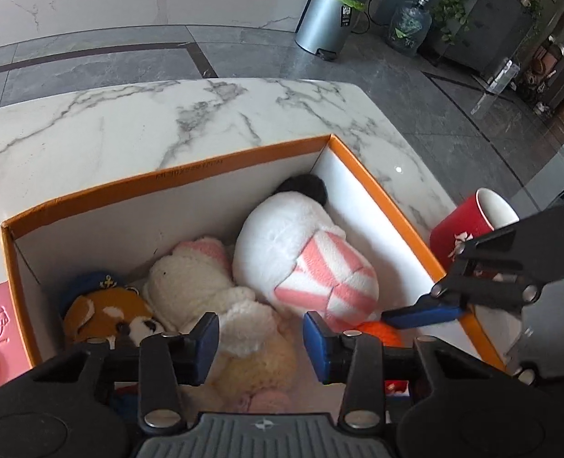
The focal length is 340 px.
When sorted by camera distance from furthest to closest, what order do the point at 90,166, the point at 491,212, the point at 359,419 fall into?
the point at 491,212
the point at 90,166
the point at 359,419

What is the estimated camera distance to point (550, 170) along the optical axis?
86.08 inches

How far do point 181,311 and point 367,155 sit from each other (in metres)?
0.340

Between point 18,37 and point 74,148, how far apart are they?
1.327 metres

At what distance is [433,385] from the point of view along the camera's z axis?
0.067m

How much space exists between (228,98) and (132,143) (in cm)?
15.0

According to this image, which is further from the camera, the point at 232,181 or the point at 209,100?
the point at 209,100

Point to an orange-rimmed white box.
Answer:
(244, 156)

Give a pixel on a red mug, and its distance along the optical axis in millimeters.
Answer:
(468, 226), 314 millimeters

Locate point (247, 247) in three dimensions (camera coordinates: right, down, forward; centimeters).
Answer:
(-2.2, 1.2, 22.0)

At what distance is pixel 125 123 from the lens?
0.333 meters

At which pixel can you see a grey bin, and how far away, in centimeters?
(329, 17), 138.7 centimeters

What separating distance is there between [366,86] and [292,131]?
4.339 ft

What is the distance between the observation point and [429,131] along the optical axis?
4.928ft

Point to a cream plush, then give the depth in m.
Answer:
(212, 294), 0.200 m

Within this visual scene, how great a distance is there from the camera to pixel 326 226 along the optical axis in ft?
0.726

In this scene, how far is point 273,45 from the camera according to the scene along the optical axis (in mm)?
1472

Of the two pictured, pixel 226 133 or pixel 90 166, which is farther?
pixel 226 133

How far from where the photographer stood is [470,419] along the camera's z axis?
0.054 m

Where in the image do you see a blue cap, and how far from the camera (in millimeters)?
(82,285), 177 millimeters

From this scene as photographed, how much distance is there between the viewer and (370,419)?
0.059 metres

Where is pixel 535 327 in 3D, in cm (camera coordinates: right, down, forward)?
(10.6, 3.9, 10.8)
